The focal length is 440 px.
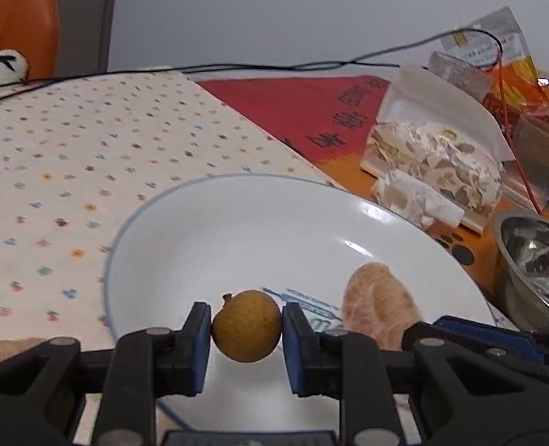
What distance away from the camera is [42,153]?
0.316m

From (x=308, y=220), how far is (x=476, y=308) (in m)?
0.122

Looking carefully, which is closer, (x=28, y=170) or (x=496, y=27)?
(x=28, y=170)

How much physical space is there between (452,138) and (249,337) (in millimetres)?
319

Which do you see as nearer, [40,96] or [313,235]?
[313,235]

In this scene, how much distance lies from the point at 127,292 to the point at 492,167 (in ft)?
1.088

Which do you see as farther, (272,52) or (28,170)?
(272,52)

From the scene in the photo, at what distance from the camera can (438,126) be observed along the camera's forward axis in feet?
1.281

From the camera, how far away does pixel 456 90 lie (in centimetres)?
35.1

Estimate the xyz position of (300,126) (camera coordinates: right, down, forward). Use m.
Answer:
(0.031, -0.110, 0.496)

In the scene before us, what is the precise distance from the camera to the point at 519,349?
14.8 centimetres

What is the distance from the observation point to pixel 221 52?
1.185m

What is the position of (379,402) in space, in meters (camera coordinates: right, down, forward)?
(0.020, 0.033, 0.074)

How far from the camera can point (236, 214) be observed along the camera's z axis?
0.901 feet

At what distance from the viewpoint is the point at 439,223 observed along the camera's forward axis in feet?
1.257

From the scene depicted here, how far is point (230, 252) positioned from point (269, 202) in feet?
0.147

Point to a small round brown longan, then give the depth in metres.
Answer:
[246,326], 0.147 metres

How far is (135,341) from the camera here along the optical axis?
0.098 m
